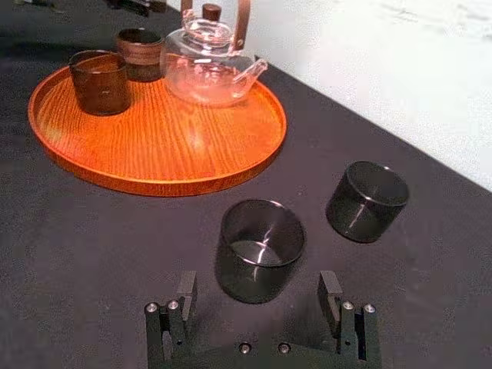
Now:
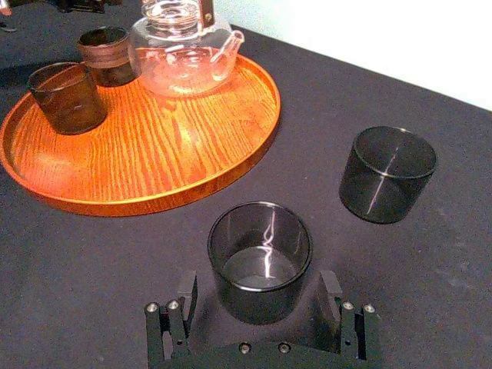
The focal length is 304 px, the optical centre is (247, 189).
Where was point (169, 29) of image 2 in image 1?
[202, 44]
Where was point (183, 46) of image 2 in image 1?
[210, 61]
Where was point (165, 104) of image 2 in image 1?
[184, 107]
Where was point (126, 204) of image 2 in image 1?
[141, 183]
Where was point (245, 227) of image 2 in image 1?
[249, 220]
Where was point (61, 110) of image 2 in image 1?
[90, 91]
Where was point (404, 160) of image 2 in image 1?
[385, 190]
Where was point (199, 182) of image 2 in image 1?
[209, 178]
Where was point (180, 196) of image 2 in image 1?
[190, 186]
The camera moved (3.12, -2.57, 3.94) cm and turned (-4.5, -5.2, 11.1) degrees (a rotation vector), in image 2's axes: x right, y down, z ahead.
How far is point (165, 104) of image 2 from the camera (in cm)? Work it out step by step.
In image 1: (184, 107)
Lens distortion: small
Corrected for the turn = (184, 107) rotated by (4.5, 5.2, -11.1) degrees = (194, 94)
Disparity in x = 194 - 165 = 29 px
Pixels from centre = 194 - 247 = -53 px
Depth = (focal length × move right - pixels from centre × move ahead) / disparity = (304 × 3.12 - (-53) × 3.94) / 29 = (948.48 - (-208.82)) / 29 = 1157.3 / 29 = 39.9 cm
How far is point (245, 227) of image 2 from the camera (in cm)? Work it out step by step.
In image 1: (249, 220)
Lens distortion: small
Corrected for the turn = (249, 220) rotated by (4.5, 5.2, -11.1) degrees = (280, 193)
Disparity in x = 280 - 245 = 35 px
Pixels from centre = 280 - 247 = 33 px
Depth = (focal length × move right - pixels from centre × move ahead) / disparity = (304 × 3.12 - 33 × 3.94) / 35 = (948.48 - 130.02) / 35 = 818.46 / 35 = 23.4 cm
